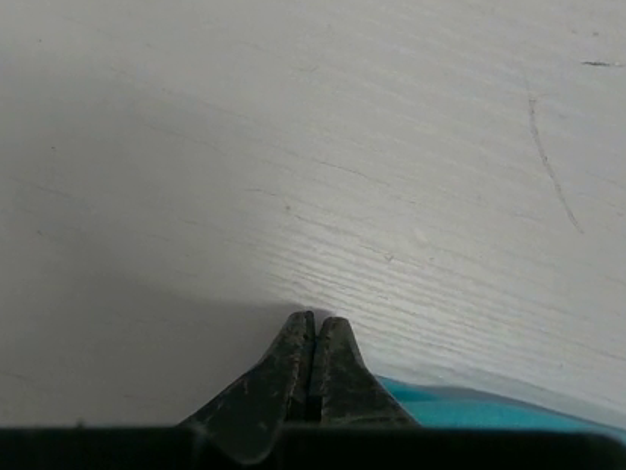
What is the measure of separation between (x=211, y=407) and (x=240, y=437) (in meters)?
0.015

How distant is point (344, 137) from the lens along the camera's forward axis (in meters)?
0.154

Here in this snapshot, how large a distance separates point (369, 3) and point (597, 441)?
142 millimetres

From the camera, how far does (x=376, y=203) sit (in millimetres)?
155

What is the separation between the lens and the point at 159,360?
0.476 feet

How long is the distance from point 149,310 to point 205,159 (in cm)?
3.9

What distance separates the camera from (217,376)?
0.483ft

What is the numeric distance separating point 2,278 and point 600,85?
0.164 metres

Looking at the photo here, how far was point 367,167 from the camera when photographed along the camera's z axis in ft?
0.507

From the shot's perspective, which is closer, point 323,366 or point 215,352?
point 323,366

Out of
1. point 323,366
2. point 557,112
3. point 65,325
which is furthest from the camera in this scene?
point 557,112

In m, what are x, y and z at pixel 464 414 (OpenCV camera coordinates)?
(0.040, 0.048, 0.155)

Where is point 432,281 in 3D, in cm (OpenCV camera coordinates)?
(3.2, 1.2, 15.6)

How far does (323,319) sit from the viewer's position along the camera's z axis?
15.2cm

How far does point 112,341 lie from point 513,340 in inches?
4.09

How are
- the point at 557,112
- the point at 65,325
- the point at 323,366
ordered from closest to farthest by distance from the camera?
the point at 323,366
the point at 65,325
the point at 557,112

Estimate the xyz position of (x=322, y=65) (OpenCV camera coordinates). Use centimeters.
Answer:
(0.2, -4.3, 15.3)

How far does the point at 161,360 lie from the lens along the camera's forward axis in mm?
145

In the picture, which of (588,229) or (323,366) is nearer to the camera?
(323,366)

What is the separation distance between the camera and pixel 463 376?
15.7cm

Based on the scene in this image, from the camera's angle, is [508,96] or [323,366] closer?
[323,366]

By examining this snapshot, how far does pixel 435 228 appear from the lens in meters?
0.157

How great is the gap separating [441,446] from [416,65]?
0.451ft
